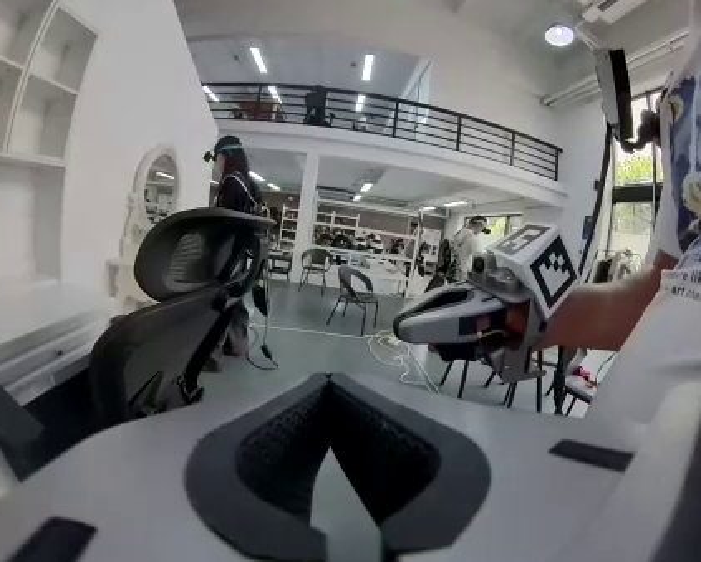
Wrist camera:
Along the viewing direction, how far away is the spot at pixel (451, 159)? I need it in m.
4.159 meters
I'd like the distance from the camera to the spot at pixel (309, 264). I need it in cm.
418.6 centimeters
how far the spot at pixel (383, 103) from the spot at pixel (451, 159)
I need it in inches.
68.9 inches
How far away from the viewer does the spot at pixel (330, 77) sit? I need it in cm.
541.1 centimeters
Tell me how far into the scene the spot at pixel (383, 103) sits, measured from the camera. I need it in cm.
419.0 centimeters
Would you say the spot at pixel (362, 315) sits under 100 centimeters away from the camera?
no
